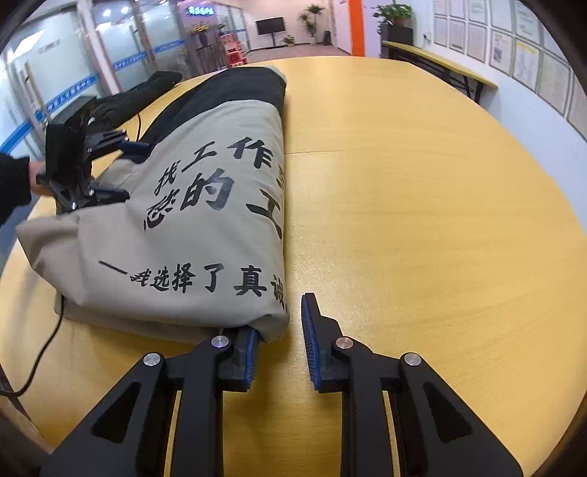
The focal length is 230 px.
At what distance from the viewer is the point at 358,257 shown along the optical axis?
0.463 feet

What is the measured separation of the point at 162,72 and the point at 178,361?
41.10 inches

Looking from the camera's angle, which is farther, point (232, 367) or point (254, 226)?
point (254, 226)

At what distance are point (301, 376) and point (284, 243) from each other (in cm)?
8.7

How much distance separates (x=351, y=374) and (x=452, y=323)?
3.72 inches

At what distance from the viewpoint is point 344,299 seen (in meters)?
0.127

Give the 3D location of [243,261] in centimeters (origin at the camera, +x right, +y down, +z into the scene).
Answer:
(-1.7, 0.9, 10.1)

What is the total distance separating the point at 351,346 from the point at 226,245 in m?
0.071

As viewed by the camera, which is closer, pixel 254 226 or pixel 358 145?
pixel 254 226

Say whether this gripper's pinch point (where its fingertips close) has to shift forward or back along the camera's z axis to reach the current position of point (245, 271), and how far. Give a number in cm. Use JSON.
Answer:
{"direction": "back", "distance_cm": 3.1}

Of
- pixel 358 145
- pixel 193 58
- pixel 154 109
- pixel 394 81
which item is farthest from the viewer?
pixel 193 58

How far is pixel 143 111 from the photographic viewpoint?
0.564 m

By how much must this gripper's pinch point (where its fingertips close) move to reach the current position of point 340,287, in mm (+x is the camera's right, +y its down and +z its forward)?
(34, -10, 2)

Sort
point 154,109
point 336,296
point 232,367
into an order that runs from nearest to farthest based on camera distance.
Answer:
point 232,367, point 336,296, point 154,109

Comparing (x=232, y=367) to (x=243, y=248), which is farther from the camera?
(x=243, y=248)

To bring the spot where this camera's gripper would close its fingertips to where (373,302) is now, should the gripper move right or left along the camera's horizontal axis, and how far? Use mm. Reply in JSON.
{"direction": "right", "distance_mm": 53}

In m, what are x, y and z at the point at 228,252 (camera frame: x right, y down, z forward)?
(-0.025, 0.005, 0.104)

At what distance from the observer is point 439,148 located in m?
0.216

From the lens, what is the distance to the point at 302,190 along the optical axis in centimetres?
18.5

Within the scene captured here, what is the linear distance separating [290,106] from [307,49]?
6233 mm

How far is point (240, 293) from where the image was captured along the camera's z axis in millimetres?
92

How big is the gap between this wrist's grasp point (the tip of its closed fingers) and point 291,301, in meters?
0.006

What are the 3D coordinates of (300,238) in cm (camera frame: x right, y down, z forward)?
(1.3, -0.3, 15.6)

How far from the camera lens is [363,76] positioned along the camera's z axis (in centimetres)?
41.4

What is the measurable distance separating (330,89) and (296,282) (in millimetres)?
393

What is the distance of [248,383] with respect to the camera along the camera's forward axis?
6.6cm

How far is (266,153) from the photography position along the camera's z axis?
0.501 feet
